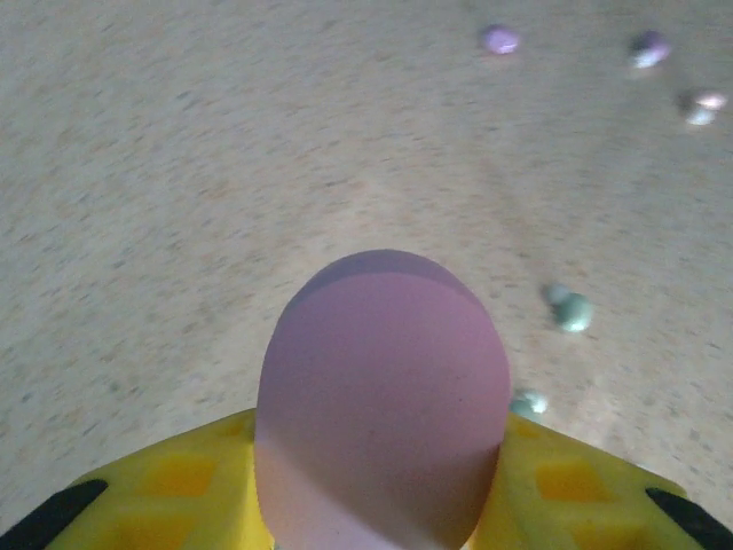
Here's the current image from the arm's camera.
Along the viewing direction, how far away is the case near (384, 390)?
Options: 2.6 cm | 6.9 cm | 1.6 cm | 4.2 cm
6.9 cm
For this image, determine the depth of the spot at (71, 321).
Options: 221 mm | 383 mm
221 mm
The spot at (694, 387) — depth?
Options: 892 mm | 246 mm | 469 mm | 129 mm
246 mm
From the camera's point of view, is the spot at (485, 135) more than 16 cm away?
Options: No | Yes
Yes
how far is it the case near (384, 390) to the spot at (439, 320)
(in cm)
1.4 cm
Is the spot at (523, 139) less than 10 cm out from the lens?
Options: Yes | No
No
